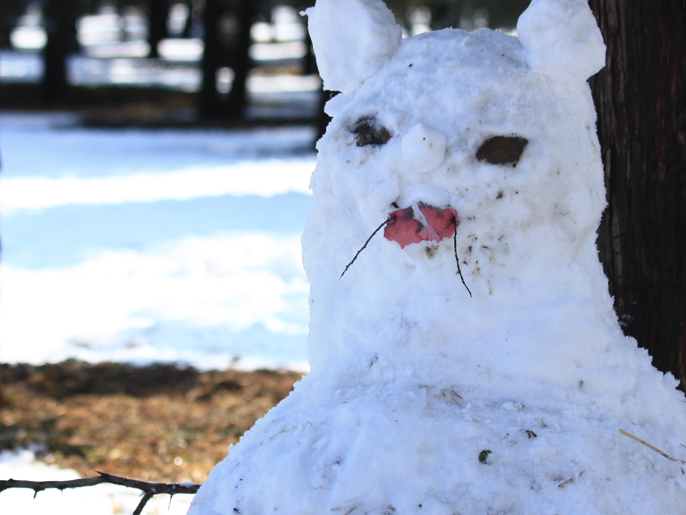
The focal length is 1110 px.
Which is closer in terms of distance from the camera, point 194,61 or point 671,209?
point 671,209

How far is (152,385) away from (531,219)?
182 inches

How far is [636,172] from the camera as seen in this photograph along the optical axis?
3.09 m

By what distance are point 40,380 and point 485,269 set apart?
4.84 meters

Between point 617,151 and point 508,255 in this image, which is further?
point 617,151

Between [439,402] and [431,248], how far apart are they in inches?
12.2

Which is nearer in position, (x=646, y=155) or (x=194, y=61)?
(x=646, y=155)

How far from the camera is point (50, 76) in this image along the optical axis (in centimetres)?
2392

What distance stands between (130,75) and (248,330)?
992 inches

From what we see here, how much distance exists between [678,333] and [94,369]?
4588mm

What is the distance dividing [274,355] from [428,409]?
5249 mm

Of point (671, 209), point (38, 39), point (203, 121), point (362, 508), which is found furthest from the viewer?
point (38, 39)

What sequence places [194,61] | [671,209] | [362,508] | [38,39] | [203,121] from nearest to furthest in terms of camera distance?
[362,508] < [671,209] < [203,121] < [194,61] < [38,39]

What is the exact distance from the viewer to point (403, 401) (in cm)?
217

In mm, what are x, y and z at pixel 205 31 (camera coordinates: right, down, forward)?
(-2562, -4205, 20788)

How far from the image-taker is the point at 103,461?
5189 mm

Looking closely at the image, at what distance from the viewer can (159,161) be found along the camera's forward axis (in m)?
15.2

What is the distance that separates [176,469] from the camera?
502cm

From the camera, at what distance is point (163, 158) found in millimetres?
15617

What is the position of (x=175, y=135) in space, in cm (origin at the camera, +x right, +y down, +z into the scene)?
(-283, -206, 1874)

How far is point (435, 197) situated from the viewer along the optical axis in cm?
223

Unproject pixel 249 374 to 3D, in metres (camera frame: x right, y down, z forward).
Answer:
(-0.58, 0.72, 6.80)

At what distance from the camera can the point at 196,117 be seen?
21895 millimetres
